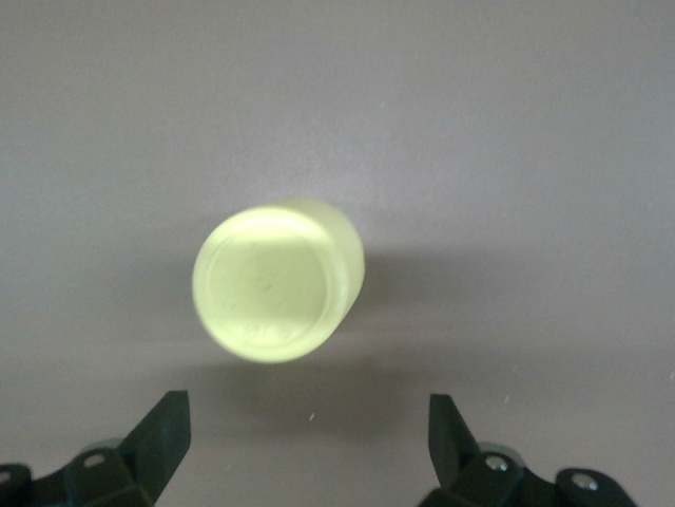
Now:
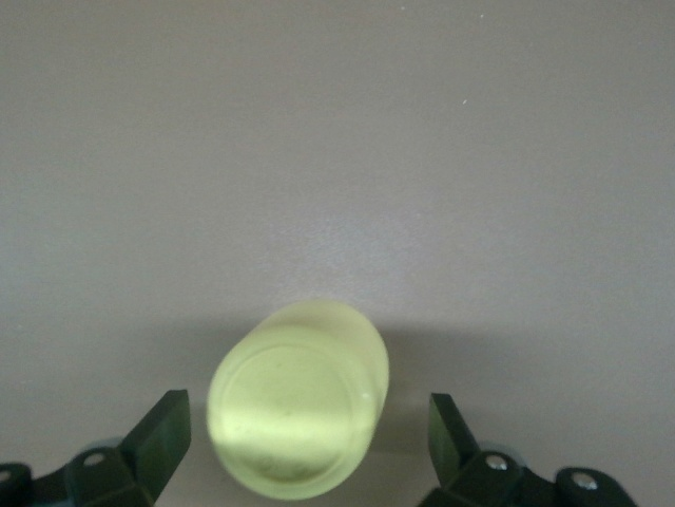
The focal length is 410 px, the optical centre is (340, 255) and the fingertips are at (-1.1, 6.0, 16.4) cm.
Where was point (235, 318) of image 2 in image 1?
[214, 222]
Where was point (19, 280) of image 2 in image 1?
out of view
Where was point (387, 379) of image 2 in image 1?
[366, 273]
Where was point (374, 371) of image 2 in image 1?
[348, 255]
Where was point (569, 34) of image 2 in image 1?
out of view
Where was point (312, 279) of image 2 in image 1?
[284, 178]
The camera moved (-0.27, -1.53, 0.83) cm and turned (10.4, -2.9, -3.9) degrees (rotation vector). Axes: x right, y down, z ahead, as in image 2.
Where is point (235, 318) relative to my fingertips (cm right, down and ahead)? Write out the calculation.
Same point in image 1: (214, 222)
Lens distortion: small
Corrected for the turn = (214, 222) rotated by (-10.4, 2.9, 3.9) degrees = (236, 289)
Disparity in y = 289 − 318 = -29 px
Pixels from centre = 289 − 255 = 34 px
Depth = (focal length × move down − pixels from centre × move ahead) / disparity = (410 × (-1.53) − 34 × 0.83) / (-29) = (-627.3 − 28.22) / (-29) = -655.52 / (-29) = 22.6 cm
Right of the camera = (x − centre x) × depth / focal length = (235 − 340) × 22.6 / 410 = -5.8 cm
Down from the camera = (y − centre y) × depth / focal length = (318 − 255) × 22.6 / 410 = 3.5 cm
From the fingertips = (right, down, depth) − fingertips = (-5.8, 3.5, 22.6) − (-1.1, 6.0, 16.4) = (-4.7, -2.5, 6.2) cm
Would closing now pinch that exact spot? no
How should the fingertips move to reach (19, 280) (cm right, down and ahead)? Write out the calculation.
Same point in image 1: out of view, so can't triangulate
Estimated depth ≈ 22.8 cm
Right of the camera ≈ -18.1 cm
Down from the camera ≈ 1.4 cm
From the fingertips = (right, down, depth) − fingertips = (-18.1, 1.4, 22.8) − (-1.1, 6.0, 16.4) = (-17.0, -4.6, 6.4) cm
Would closing now pinch that exact spot? no
